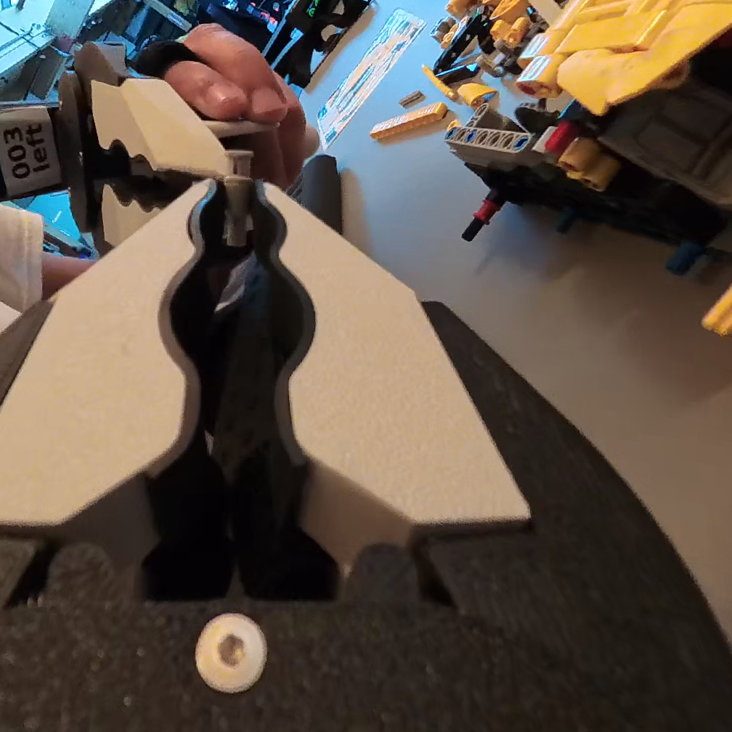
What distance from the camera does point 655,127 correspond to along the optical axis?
157 millimetres

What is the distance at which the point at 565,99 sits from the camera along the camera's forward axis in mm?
184

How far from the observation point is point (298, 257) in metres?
0.10

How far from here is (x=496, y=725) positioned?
5.5 cm

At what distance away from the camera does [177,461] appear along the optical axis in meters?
0.07

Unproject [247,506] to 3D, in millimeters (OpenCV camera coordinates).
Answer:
(-53, 56, 260)

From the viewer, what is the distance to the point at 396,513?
71 millimetres

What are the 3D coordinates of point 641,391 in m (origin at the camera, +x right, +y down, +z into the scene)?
(0.067, 0.003, 0.173)

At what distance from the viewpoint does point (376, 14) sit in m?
0.61

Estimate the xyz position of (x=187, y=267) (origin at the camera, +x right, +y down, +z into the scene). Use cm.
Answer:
(-3.2, -1.8, 9.7)

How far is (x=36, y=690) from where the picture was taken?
49 mm

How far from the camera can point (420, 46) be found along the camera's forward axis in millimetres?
439
